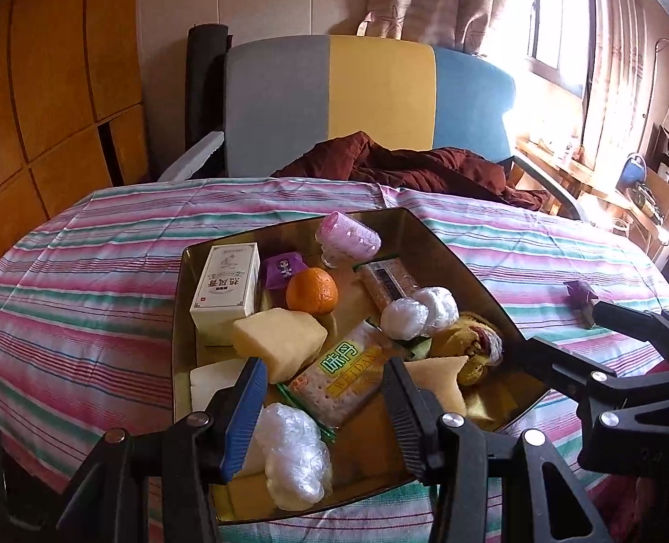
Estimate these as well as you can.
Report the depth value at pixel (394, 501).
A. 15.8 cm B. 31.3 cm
A. 15.8 cm

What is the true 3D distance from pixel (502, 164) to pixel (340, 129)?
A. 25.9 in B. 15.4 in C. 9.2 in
A. 25.9 in

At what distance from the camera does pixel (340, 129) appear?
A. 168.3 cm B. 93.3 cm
B. 93.3 cm

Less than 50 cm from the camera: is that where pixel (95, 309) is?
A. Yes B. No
A. Yes

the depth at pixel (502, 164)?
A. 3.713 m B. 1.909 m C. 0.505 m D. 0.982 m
D. 0.982 m

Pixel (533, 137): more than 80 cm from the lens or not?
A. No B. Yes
B. Yes

